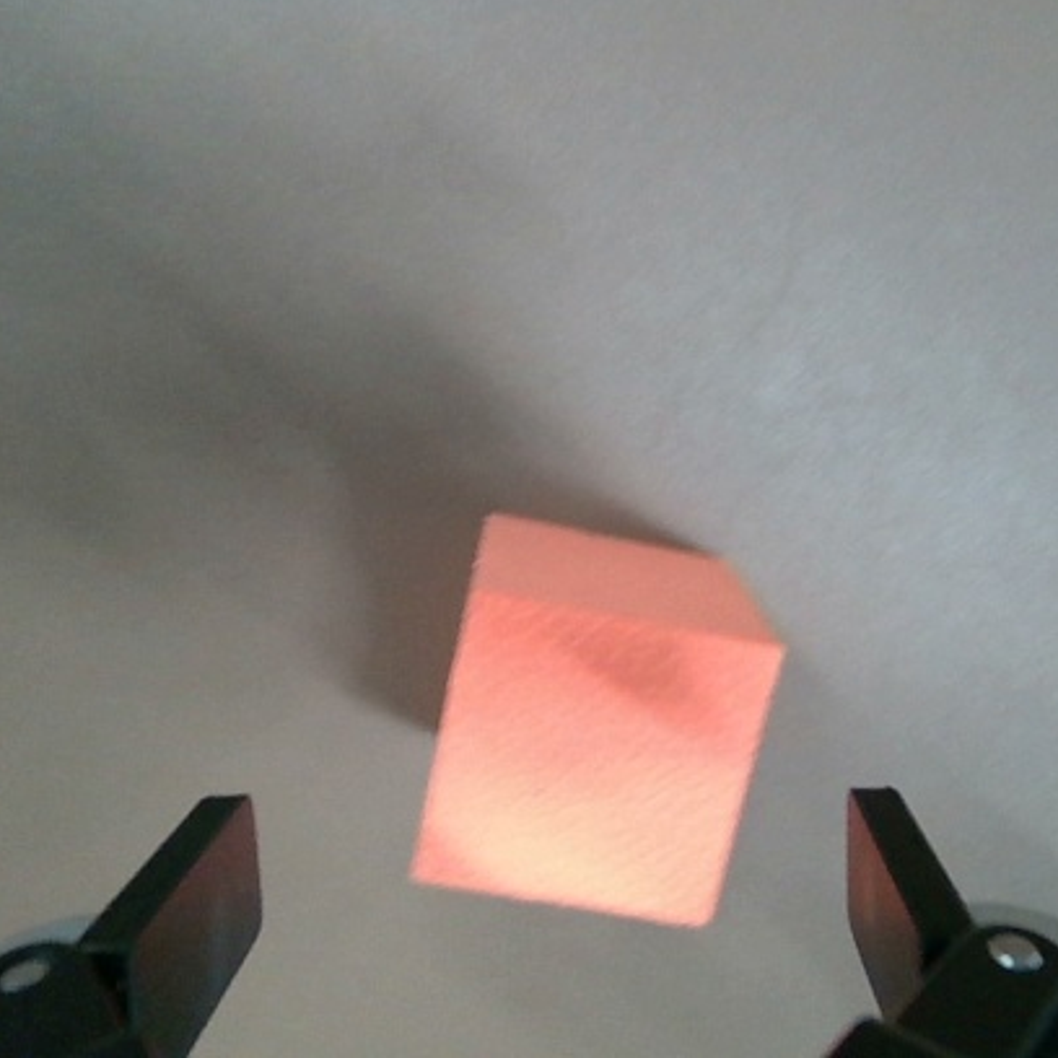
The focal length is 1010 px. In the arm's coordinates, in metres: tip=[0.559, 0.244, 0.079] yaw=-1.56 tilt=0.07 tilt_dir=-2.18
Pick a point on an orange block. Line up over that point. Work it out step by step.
Orange block: pixel (618, 662)
Where the gripper would land: (554, 739)
Error right in the image ≈ 0.012 m
Error up in the image ≈ 0.015 m
Image right, in the arm's axes = (cos(yaw), sin(yaw)) = (cos(-1.56), sin(-1.56)) = (0.011, -1.000)
Image up, in the arm's axes = (-sin(yaw), cos(yaw)) = (1.000, 0.011)
Move = error right × image right + error up × image up = 0.012 × (0.011, -1.000) + 0.015 × (1.000, 0.011) = (0.015, -0.012) m
New position = tip + move = (0.559, 0.244) + (0.015, -0.012) = (0.574, 0.232) m
Length of the move = √(0.015² + (-0.012)²) = 0.019 m
Lined up already (within 0.02 m)? 0.019 < 0.02, so yes
